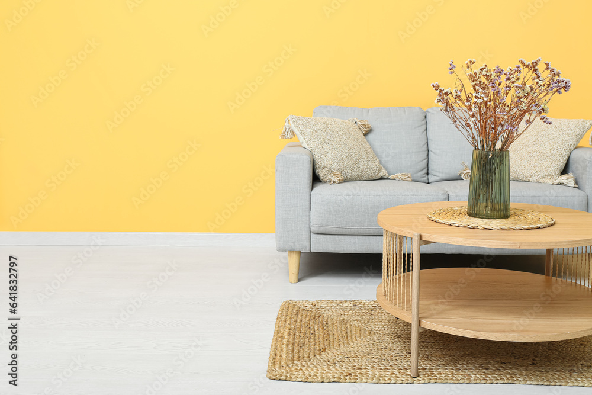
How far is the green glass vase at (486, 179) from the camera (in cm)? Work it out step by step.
Endpoints: (490, 151), (488, 218)
Real span ≈ 23.5 cm
Span in pixels = √((490 − 488)² + (218 − 151)²) = 67 px
Focal length ≈ 480 px
Distance from the camera = focal length × real span / span in pixels = 480 × 23.5 / 67 = 168.4 cm
